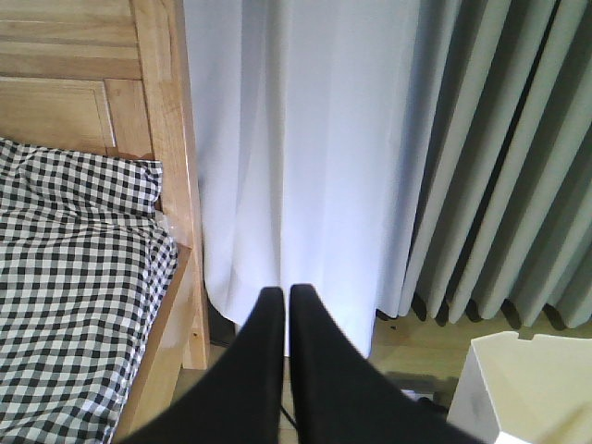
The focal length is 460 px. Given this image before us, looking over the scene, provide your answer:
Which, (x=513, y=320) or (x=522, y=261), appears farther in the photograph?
(x=513, y=320)

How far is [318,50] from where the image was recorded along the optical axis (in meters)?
0.818

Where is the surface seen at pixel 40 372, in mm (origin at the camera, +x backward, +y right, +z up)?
(-556, -295, -205)

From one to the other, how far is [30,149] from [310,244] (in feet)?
1.864

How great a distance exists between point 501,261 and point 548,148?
0.326 metres

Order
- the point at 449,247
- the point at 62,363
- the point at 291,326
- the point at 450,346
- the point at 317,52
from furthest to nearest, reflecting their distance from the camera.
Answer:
the point at 450,346 > the point at 449,247 > the point at 317,52 > the point at 62,363 > the point at 291,326

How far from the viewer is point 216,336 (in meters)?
1.217

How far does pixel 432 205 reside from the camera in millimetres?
1097

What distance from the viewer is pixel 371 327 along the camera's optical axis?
1.122 metres

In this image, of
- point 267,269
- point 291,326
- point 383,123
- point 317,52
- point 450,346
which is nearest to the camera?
point 291,326

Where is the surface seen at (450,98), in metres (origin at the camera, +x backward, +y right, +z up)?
(-0.977, 0.350, 0.220)

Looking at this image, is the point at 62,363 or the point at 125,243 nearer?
the point at 62,363

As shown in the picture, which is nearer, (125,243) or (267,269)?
(125,243)

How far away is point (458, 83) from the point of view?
3.109ft

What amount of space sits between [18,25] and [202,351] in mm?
792

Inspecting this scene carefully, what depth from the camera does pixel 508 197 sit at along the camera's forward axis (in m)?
1.077

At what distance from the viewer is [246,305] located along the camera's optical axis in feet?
3.363

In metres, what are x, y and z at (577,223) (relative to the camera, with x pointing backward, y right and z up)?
(-1.080, 0.682, -0.050)

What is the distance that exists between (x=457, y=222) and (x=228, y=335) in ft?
2.172

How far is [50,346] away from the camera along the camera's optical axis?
1.925 feet

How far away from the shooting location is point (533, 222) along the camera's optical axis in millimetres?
1125

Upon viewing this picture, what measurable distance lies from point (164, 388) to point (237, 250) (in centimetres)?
32.4

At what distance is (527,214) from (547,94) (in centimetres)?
31.0
